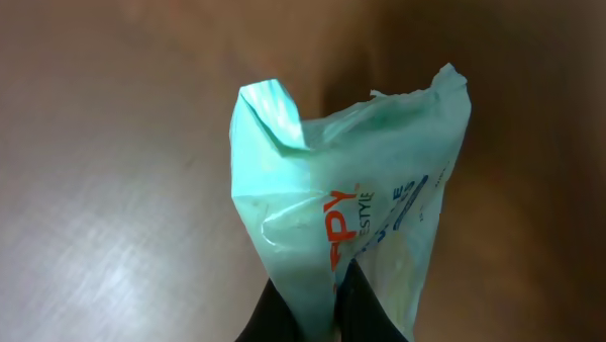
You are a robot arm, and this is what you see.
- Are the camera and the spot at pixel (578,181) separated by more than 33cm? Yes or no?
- No.
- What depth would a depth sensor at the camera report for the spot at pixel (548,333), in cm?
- It's 17.0cm away.
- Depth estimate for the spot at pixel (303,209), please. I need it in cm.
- Approximately 6.5cm.
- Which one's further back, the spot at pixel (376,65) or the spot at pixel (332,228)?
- Probably the spot at pixel (376,65).
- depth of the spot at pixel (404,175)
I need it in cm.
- Its depth is about 8.1cm.
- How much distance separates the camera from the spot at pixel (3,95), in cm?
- 12.4cm from the camera.
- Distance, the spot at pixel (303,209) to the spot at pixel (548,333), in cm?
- That's roughly 18.4cm.
